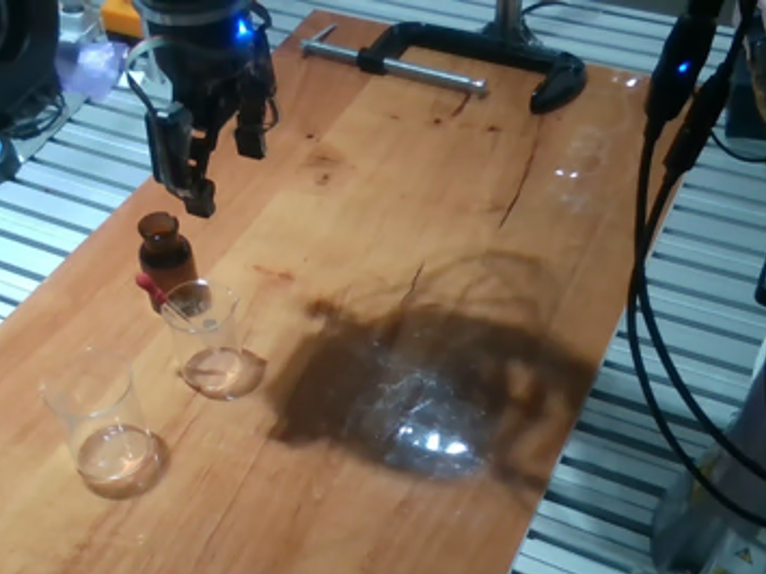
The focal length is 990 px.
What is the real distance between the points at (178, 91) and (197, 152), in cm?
4.8
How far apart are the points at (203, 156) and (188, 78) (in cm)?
6.4
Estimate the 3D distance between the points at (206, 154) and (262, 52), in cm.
10.1
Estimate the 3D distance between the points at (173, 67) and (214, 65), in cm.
3.1
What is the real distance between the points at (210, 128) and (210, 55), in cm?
6.2
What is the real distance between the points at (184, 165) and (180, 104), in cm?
4.3
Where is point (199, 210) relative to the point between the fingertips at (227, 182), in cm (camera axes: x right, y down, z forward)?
-1.7, 3.1, -4.0
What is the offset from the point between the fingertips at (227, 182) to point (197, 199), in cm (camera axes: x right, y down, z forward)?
-1.8, 2.3, -4.8
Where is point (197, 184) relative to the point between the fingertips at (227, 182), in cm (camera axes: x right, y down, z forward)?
-1.6, 1.3, -5.5
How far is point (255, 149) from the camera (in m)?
0.85
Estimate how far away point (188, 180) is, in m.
0.75
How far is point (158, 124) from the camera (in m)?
0.72
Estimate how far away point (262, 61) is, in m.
0.80
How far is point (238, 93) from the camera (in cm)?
76.9
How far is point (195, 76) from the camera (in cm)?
71.5
